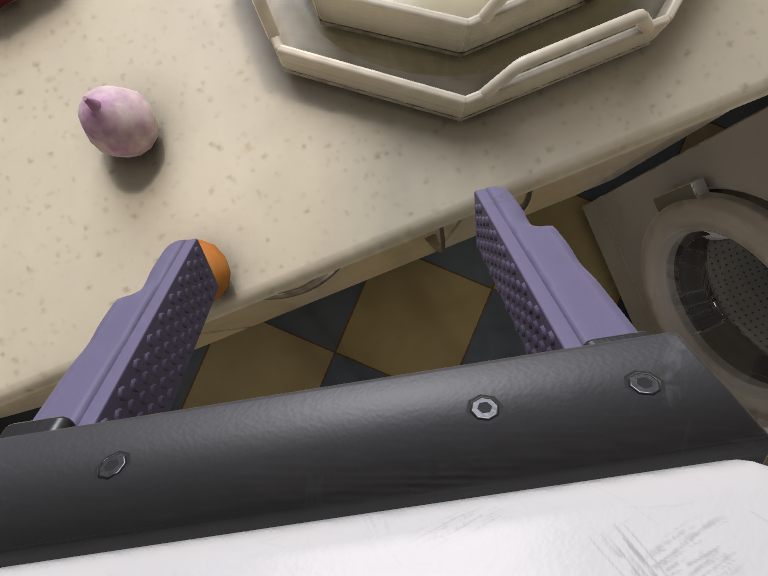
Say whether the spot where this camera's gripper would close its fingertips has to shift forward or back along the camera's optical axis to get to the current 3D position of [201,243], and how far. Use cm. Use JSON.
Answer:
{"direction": "forward", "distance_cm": 23.8}

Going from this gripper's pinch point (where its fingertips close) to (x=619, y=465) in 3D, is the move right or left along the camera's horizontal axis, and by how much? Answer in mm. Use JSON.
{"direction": "right", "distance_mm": 41}

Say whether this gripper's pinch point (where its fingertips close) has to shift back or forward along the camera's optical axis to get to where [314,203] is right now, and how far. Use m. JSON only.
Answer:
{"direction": "forward", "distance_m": 0.270}

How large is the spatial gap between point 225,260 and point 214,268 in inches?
0.68

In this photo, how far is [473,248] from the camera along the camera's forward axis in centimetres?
130.1

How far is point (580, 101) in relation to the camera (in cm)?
42.0

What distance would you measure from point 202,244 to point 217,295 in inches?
1.77

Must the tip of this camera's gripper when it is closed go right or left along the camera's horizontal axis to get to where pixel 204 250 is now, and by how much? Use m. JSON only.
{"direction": "left", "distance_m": 0.135}

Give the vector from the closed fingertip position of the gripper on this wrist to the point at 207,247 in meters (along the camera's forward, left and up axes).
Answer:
(0.235, 0.135, 0.018)

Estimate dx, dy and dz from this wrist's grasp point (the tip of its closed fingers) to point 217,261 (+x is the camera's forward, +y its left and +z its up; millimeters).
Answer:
(234, 126, 7)

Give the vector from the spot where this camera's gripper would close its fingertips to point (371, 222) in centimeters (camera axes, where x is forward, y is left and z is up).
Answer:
(26.8, -0.3, 4.4)

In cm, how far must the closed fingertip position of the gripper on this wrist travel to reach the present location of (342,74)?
30.1

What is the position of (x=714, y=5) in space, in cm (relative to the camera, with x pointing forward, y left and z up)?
(42.2, -30.4, 26.0)

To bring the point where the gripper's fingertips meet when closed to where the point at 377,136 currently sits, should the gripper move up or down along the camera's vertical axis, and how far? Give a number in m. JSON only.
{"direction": "up", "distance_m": 0.124}

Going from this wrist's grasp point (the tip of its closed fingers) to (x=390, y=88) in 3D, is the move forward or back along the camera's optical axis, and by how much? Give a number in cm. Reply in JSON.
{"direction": "forward", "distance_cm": 24.6}

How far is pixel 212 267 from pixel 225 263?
17mm

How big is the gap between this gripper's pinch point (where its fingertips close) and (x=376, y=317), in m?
1.152

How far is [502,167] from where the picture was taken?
419mm

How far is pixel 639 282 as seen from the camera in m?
1.145

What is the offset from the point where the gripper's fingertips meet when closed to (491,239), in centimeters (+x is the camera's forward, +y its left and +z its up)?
(-2.3, -4.4, -0.2)
